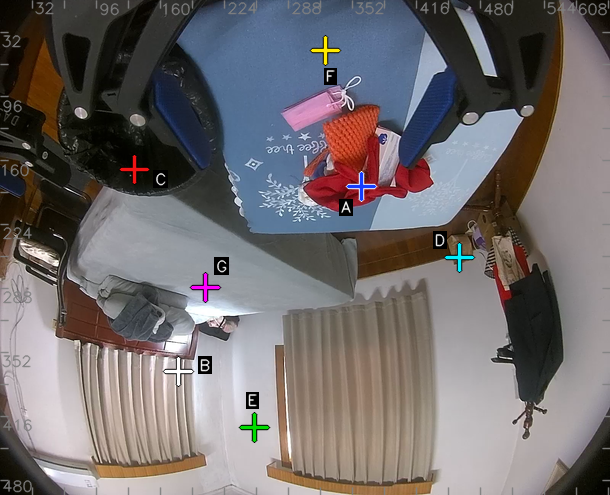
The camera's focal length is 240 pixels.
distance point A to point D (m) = 2.037
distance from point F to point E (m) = 3.393
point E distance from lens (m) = 2.181
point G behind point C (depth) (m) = 0.971
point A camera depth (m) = 0.319
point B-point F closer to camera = point F
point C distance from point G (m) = 1.117
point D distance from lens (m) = 1.823
